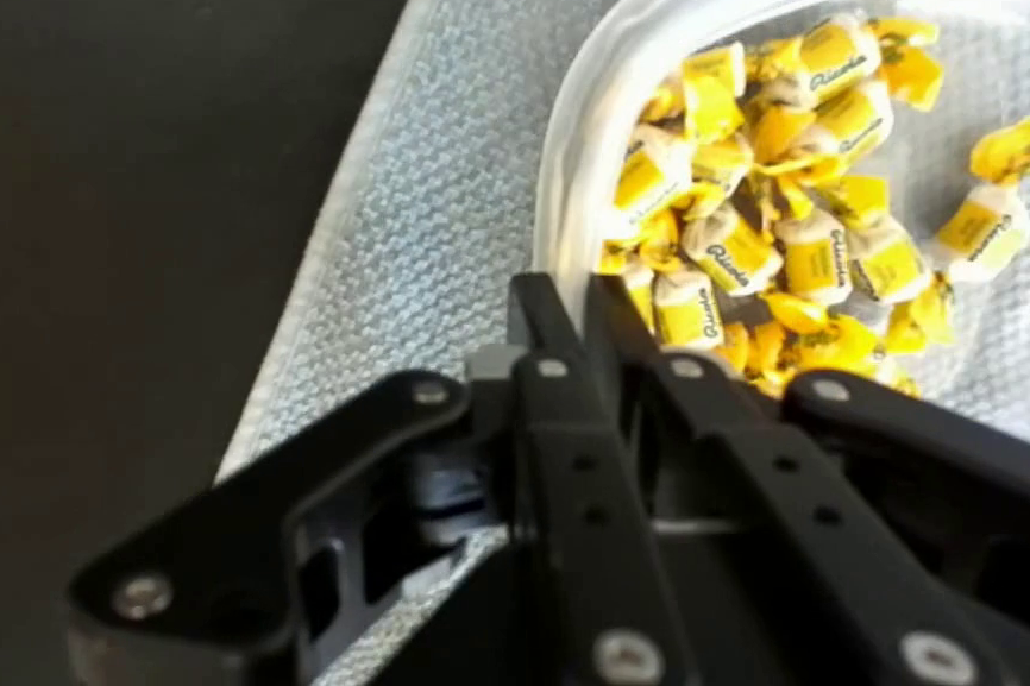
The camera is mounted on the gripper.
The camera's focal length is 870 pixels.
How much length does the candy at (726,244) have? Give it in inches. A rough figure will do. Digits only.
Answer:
1
